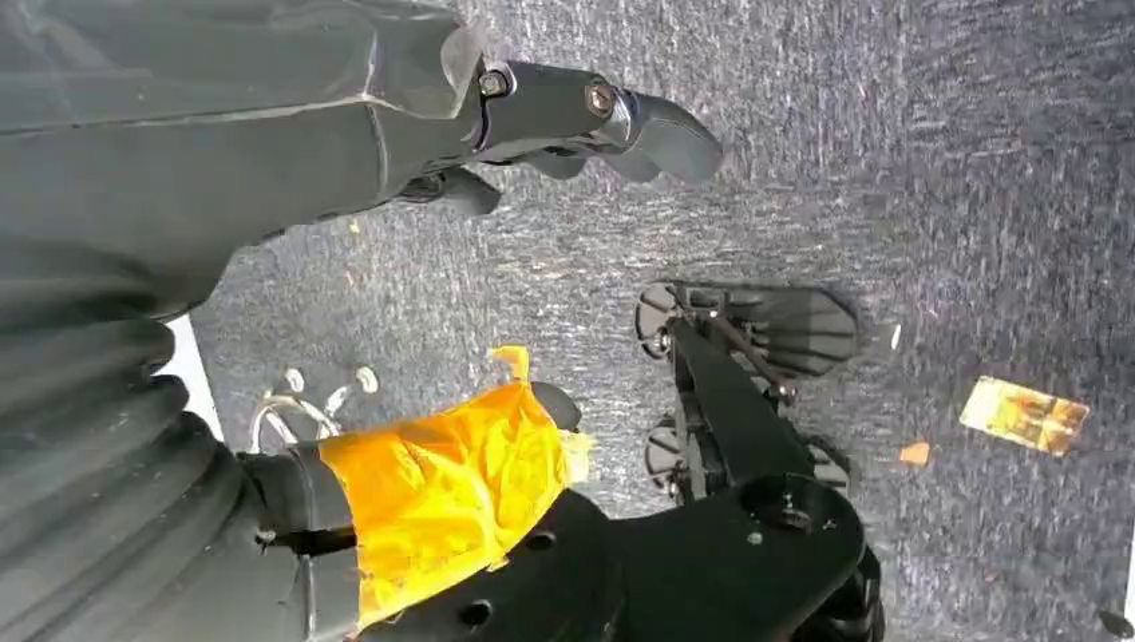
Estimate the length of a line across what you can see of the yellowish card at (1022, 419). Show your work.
True span ≈ 5.2 cm
Edge pixels: (1016, 442), (1032, 390)
Span in the image = √((1032 − 1016)² + (442 − 390)²) = 54 px
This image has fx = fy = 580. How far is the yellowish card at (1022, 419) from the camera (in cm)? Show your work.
Distance from the camera = focal length × true span / span in the image = 580 × 5.2 / 54 = 55.9 cm
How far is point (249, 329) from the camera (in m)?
1.105
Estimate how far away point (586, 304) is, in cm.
72.8
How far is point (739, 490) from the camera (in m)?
0.283
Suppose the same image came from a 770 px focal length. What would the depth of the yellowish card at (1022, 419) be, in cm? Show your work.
Distance from the camera = focal length × true span / span in the image = 770 × 5.2 / 54 = 74.1 cm
